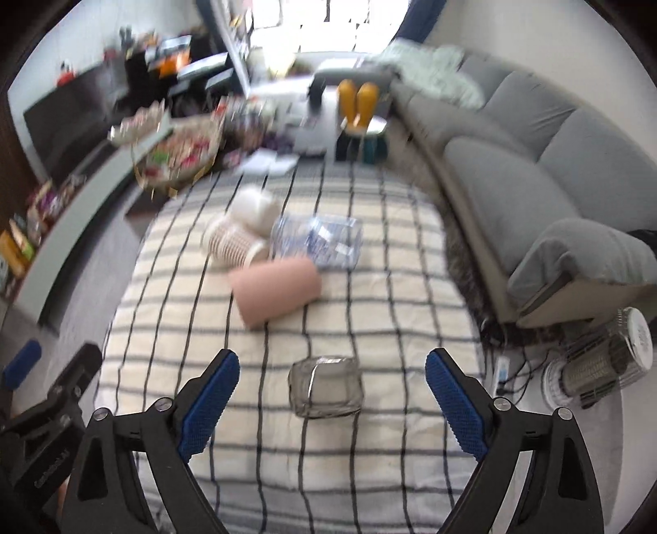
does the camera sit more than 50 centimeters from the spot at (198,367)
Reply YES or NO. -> NO.
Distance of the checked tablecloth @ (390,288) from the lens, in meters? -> Its depth is about 0.352 meters.
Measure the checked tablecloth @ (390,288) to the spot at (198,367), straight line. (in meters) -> The distance is about 0.285 meters.
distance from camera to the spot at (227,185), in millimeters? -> Close to 493 millimeters.
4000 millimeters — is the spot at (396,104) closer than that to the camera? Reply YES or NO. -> YES.
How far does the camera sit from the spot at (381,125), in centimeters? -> About 121.5 centimeters.
